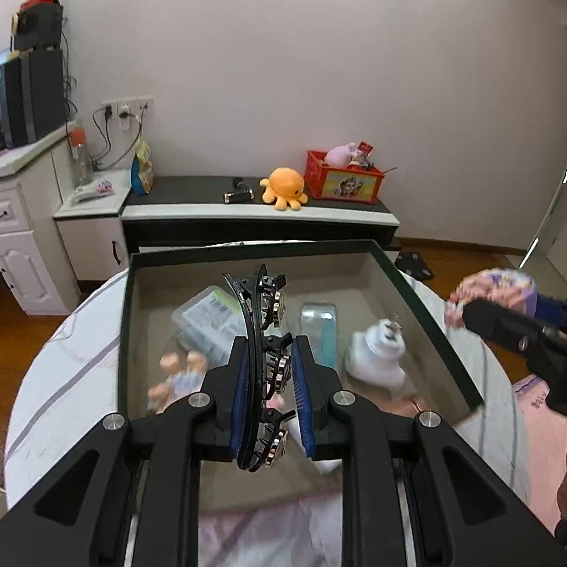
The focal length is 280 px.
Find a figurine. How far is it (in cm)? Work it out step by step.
Location: (285, 184)
Opposite edges: (263, 193), (304, 186)
Apparent size = sqrt((304 - 263)**2 + (193 - 186)**2) = 42 px
Actual size ~ 16.6 cm
Distance from the camera = focal length * actual size / apparent size = 280 * 16.6 / 42 = 110.7 cm
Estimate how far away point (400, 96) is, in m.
1.106
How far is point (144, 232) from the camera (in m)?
1.018
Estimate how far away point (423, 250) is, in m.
1.786
